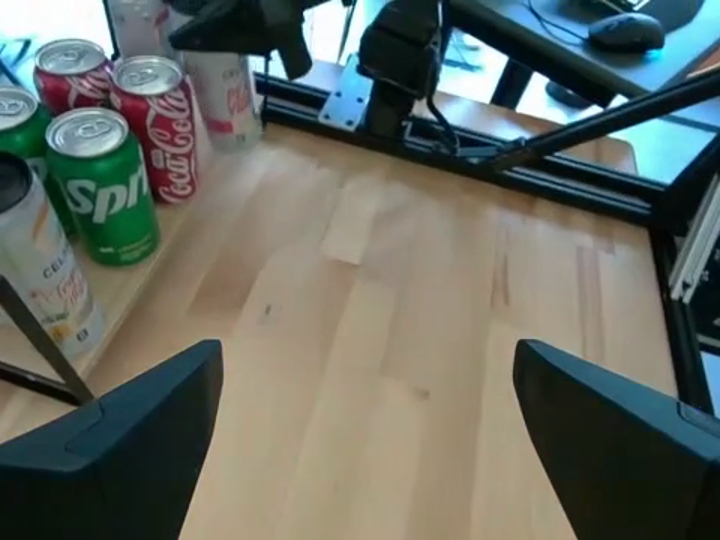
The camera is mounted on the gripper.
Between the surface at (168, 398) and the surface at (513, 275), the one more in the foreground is the surface at (168, 398).
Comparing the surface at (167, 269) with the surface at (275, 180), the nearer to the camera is the surface at (167, 269).
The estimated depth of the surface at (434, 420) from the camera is 0.426 m.
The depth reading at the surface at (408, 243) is 0.547 m.
